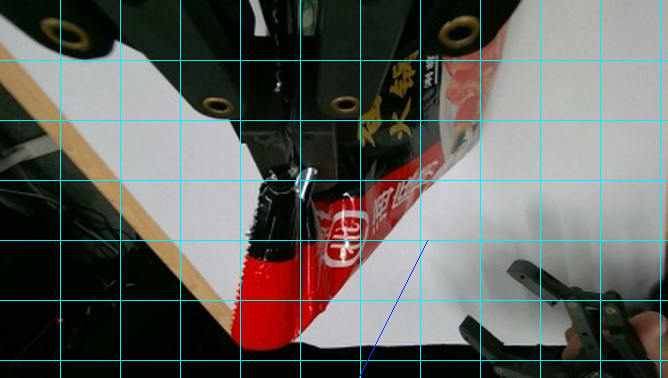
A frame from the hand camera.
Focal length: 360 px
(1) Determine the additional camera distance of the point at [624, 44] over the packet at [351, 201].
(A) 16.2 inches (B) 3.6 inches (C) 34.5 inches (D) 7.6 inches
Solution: B
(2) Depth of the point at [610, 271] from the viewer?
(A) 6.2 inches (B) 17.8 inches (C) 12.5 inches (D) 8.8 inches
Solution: C
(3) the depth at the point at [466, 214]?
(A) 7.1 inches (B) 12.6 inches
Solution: B
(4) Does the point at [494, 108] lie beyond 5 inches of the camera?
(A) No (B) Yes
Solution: B
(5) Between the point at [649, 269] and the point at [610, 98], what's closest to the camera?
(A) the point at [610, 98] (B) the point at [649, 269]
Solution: A
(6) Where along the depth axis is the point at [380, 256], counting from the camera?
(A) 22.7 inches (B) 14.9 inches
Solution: B
